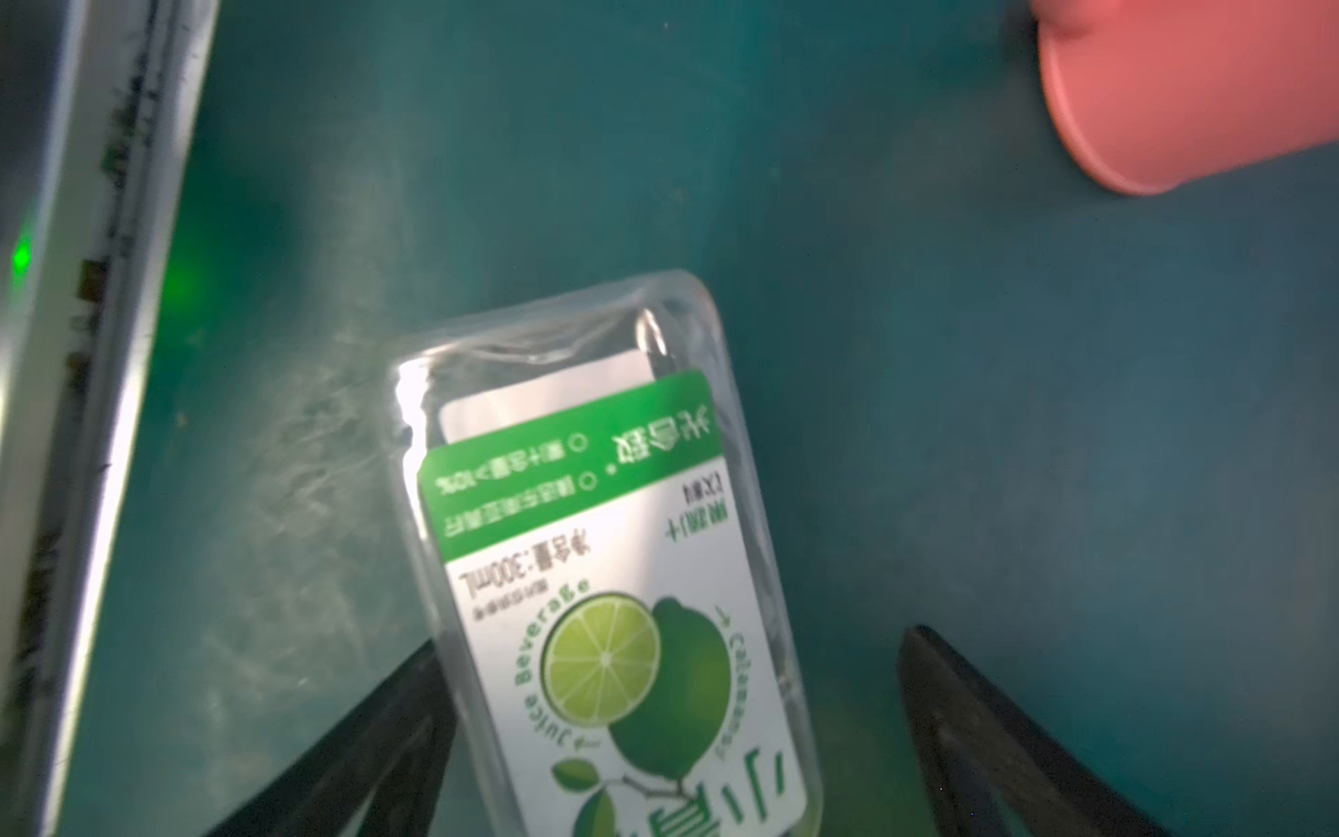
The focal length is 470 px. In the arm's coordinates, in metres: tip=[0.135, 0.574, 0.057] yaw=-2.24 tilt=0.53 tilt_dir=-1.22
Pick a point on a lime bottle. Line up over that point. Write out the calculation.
Lime bottle: at (602, 566)
Where the gripper would land: (667, 652)
Gap right in the image ~ -0.013 m
Gap up in the image ~ 0.020 m
Image right, in the arm's axes = (cos(yaw), sin(yaw)) = (cos(-2.24), sin(-2.24)) = (-0.620, -0.784)
Image up, in the arm's axes = (-sin(yaw), cos(yaw)) = (0.784, -0.620)
Move = gap right * image right + gap up * image up = -0.013 * (-0.620, -0.784) + 0.020 * (0.784, -0.620) = (0.024, -0.002) m
Target = tip + move = (0.135, 0.574) + (0.024, -0.002) = (0.159, 0.572) m
Length of the move = sqrt(0.024**2 + (-0.002)**2) = 0.024 m
Already lined up (within 0.02 m)? 0.024 >= 0.02, so no
